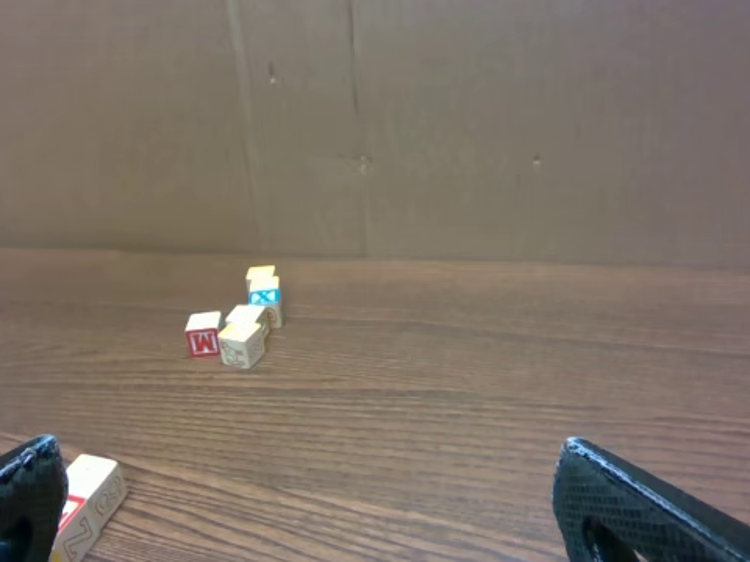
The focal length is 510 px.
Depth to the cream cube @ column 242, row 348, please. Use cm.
44.4 cm, roughly.
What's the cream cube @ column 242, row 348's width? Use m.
The cream cube @ column 242, row 348: about 0.038 m.
